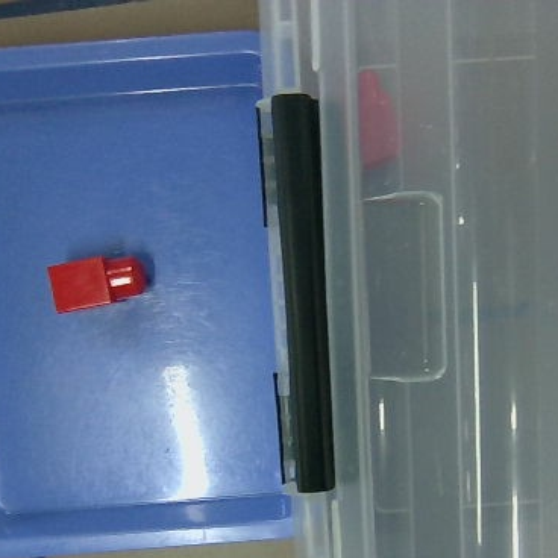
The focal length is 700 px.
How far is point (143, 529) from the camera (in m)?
0.48
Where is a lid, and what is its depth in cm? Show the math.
Pixel: (105, 428)
Opposite edges: (73, 46), (111, 548)
Size in the image = sqrt((111 - 73)^2 + (548 - 46)^2) = 503 px
True size: about 33.1 cm
Distance = focal length * true size / size in the image = 700 * 33.1 / 503 = 46.1 cm
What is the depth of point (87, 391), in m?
0.49
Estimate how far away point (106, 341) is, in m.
0.49
